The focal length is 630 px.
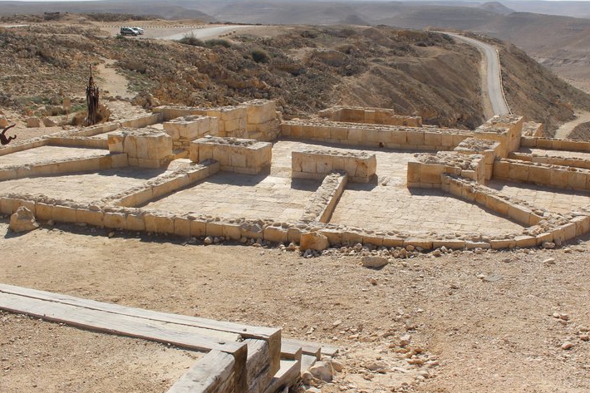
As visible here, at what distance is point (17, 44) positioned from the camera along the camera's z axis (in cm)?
2751

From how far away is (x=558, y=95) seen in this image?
43.3 meters

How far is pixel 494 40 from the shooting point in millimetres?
59909

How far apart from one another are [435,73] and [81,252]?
3453 cm

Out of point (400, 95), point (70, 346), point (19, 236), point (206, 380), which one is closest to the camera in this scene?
point (206, 380)

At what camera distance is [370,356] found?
19.9 ft

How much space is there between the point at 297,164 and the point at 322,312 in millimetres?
5921

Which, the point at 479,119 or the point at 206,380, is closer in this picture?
the point at 206,380

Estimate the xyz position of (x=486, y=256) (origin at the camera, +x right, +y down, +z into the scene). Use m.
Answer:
(2.58, 0.80, 8.39)

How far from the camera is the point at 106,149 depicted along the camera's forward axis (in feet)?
48.2

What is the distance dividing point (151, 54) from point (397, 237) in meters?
25.1

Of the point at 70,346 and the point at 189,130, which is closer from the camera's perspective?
the point at 70,346

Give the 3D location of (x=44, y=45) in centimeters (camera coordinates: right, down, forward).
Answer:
(-1092, -663, 2811)

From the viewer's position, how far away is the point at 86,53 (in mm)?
29183

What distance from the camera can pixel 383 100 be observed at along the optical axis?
34.3 m

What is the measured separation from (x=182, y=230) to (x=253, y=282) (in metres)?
2.15

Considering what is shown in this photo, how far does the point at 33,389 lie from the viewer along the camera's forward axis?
14.5ft

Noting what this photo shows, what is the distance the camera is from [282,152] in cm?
1500

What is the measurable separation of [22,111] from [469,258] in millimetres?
16545

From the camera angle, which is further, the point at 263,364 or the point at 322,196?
the point at 322,196

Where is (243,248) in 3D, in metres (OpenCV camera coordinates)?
(-0.74, 0.73, 9.13)

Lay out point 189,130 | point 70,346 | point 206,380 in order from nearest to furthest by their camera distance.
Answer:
point 206,380 → point 70,346 → point 189,130

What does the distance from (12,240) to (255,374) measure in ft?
20.4
